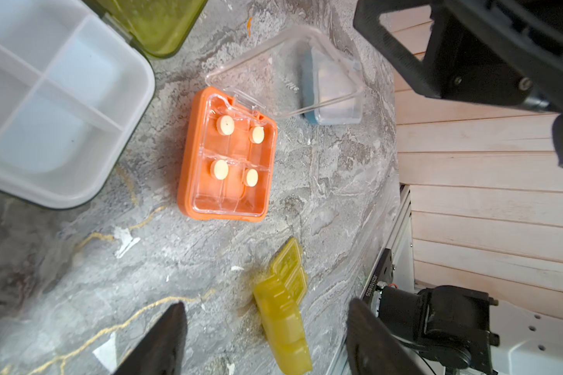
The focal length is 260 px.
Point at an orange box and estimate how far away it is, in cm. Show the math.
Pixel: (209, 199)
Edges: (220, 218), (238, 102)
Size in the image = √((238 - 220)² + (218 - 102)²) = 117 px
Actual size ≈ 6.4 cm
Depth = focal length × actual size / size in the image = 260 × 6.4 / 117 = 14.2 cm
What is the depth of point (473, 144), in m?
0.535
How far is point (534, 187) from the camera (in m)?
0.503
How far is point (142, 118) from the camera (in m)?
0.128
